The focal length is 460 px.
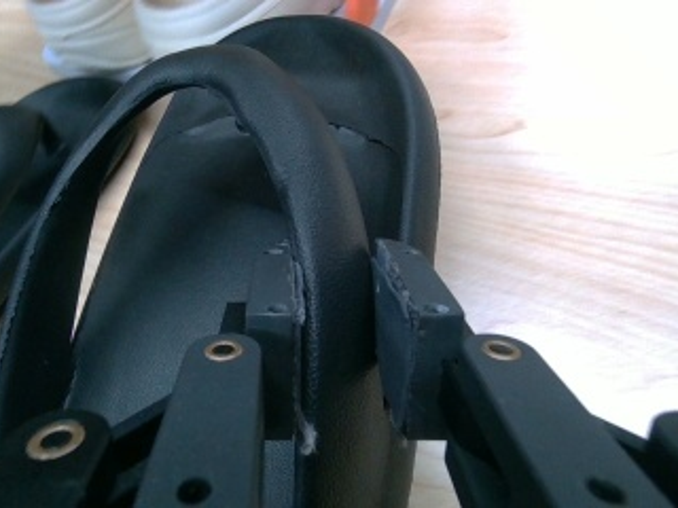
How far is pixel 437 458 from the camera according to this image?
0.16 meters

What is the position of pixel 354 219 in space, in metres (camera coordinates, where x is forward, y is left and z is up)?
(0.094, -0.003, 0.007)

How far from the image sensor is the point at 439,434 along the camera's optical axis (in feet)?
0.25

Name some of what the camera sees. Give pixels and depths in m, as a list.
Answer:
- strap [316, 212]: 0.090 m

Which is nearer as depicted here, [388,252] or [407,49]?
[388,252]

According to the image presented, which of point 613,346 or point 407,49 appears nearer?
point 613,346

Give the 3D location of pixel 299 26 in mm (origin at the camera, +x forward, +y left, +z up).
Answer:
(190, 17, 94)

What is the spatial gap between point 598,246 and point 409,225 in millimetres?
101

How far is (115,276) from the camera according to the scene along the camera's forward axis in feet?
0.57

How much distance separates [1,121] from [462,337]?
240mm

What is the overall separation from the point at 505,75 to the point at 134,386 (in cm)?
22.0

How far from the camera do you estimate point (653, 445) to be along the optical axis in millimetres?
60

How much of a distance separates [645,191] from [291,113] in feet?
0.53

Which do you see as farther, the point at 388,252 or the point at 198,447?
the point at 388,252

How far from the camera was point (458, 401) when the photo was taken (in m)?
0.07

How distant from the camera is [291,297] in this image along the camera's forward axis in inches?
3.08

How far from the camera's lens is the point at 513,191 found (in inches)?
8.03

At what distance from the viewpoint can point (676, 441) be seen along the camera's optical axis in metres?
0.06
